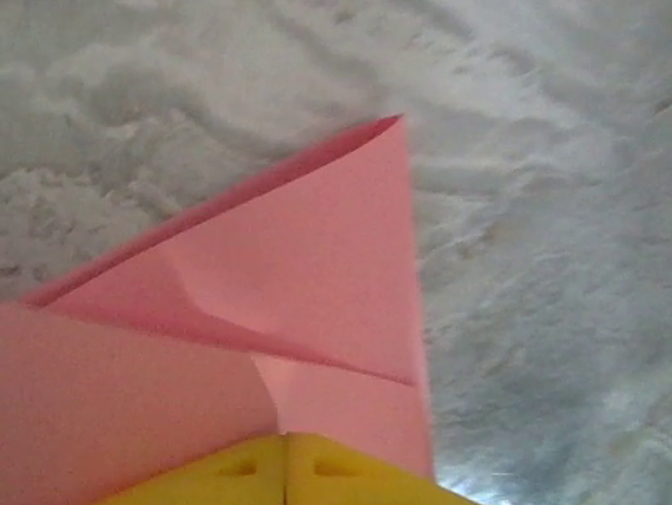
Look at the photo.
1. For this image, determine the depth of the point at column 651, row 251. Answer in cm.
18.9 cm
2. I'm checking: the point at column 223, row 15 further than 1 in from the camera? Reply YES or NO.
YES
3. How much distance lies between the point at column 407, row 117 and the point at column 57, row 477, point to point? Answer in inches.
2.7 in
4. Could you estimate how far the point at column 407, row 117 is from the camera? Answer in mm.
102 mm
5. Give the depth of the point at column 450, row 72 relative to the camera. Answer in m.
0.106 m
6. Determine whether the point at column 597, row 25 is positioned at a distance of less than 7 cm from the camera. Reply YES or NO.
NO
